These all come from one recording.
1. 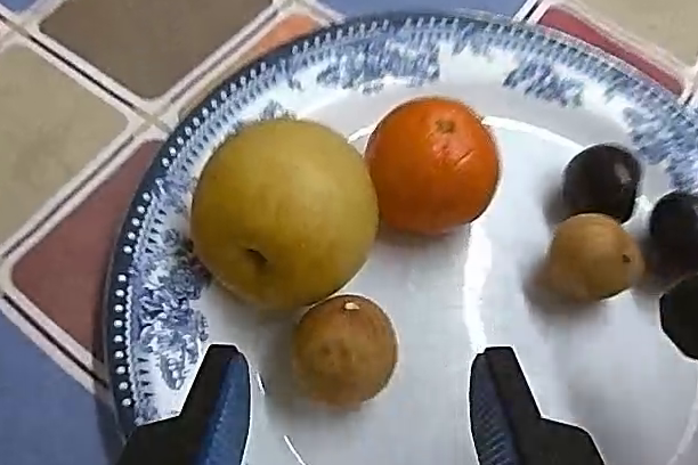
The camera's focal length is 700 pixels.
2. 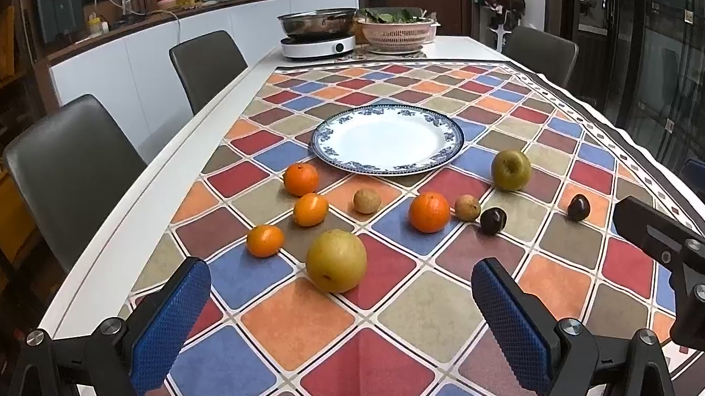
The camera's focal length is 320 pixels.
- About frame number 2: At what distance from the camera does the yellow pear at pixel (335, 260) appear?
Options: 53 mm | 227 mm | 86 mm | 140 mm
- 227 mm
